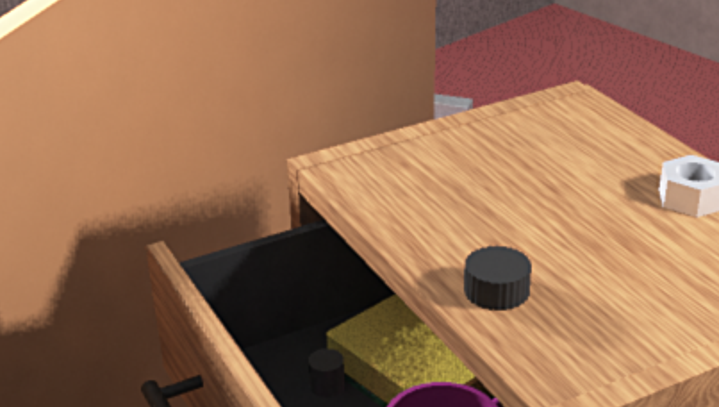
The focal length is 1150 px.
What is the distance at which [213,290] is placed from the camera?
0.772 metres

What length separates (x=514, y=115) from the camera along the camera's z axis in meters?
0.845

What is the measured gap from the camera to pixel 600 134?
81.6 centimetres

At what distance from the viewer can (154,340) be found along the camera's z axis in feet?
3.505

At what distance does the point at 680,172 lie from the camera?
74.0 centimetres

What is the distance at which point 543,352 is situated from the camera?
2.002 feet

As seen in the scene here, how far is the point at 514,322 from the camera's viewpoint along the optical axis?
2.078 ft

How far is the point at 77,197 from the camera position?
904 mm
